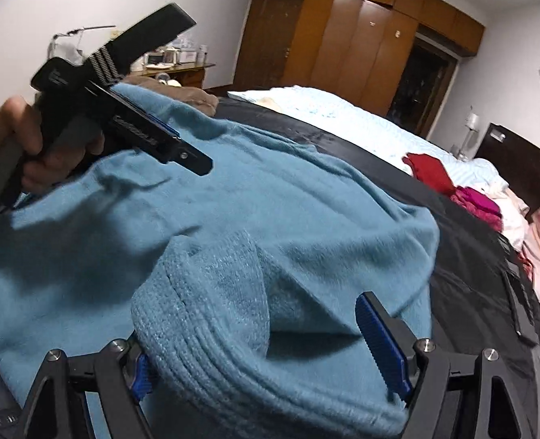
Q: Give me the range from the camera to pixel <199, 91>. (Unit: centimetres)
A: Pixel <199, 91> sits about 42.8 cm away.
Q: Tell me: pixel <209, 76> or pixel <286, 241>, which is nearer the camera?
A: The closer one is pixel <286, 241>.
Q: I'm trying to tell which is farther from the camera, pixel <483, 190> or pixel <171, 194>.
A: My answer is pixel <483, 190>.
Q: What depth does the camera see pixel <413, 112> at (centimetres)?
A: Pixel <413, 112> sits about 372.4 cm away.
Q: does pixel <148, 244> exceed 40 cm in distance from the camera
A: No
